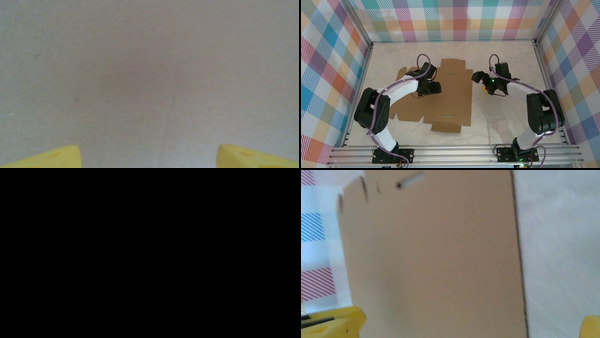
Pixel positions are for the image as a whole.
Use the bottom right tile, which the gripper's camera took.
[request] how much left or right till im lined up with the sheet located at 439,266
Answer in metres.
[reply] 0.03 m left.
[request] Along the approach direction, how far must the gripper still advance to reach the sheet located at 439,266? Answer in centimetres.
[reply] 13 cm.
